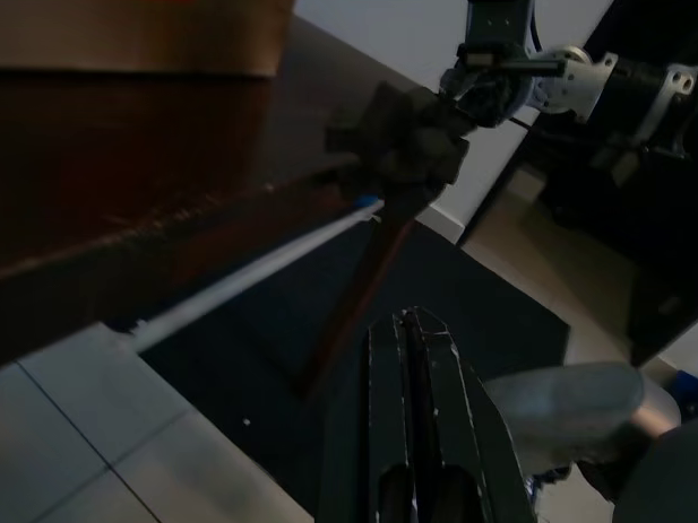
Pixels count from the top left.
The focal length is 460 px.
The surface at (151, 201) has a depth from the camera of 9.3 in.
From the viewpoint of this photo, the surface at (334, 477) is 2.6 in away.
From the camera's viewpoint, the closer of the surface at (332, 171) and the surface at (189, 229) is the surface at (189, 229).
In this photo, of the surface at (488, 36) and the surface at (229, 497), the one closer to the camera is the surface at (488, 36).
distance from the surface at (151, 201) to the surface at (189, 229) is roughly 0.9 in
